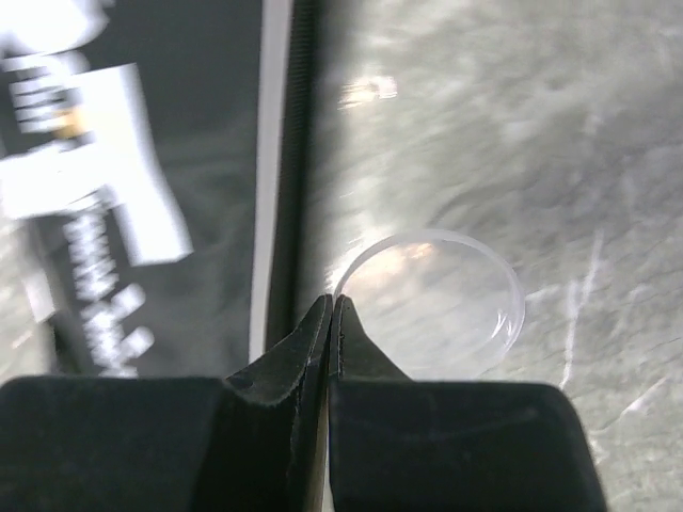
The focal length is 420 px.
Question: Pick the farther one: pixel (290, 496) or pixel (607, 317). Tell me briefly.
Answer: I'd go with pixel (607, 317).

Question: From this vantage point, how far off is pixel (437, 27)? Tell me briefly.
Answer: Estimated at 15cm.

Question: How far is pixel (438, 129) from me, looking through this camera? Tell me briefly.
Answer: It's 16cm away.

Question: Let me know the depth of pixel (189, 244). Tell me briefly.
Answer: 19cm from the camera.

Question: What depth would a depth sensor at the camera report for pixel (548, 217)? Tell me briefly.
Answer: 16cm.

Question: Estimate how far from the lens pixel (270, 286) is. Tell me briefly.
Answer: Close to 18cm.

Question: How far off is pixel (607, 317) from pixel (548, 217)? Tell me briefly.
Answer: About 5cm apart.

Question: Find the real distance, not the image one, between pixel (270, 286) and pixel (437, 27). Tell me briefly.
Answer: I get 12cm.

